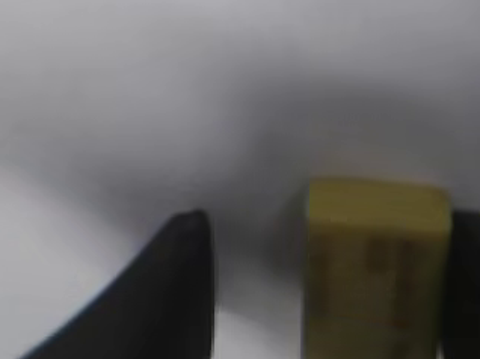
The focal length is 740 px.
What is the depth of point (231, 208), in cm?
12.2
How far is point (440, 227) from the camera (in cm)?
10.6
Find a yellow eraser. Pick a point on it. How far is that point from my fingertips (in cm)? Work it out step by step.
Where the fingertips would meet: pixel (324, 266), depth: about 12.0 cm
Yellow eraser: pixel (378, 236), depth: about 10.6 cm
Ahead = object depth - fingertip depth = 10.6 - 12.0 = -1.4 cm
Right of the fingertips: about 0.7 cm
Down from the fingertips: about -0.8 cm
Straight-line distance = sqrt(ahead^2 + right^2 + down^2) = sqrt((-1.4)^2 + 0.7^2 + (-0.8)^2) = 1.8 cm
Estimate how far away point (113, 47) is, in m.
0.11
